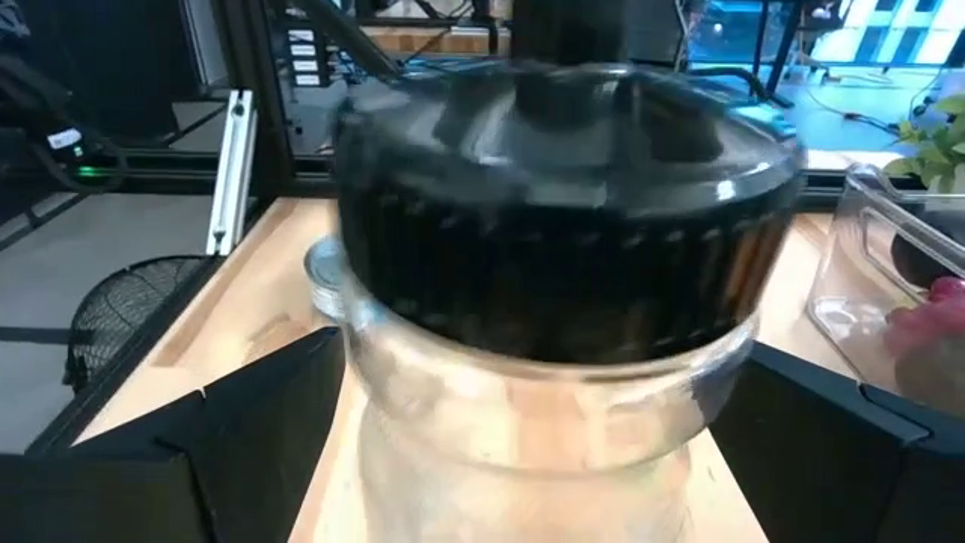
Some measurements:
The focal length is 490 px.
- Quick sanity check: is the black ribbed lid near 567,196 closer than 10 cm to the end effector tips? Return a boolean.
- true
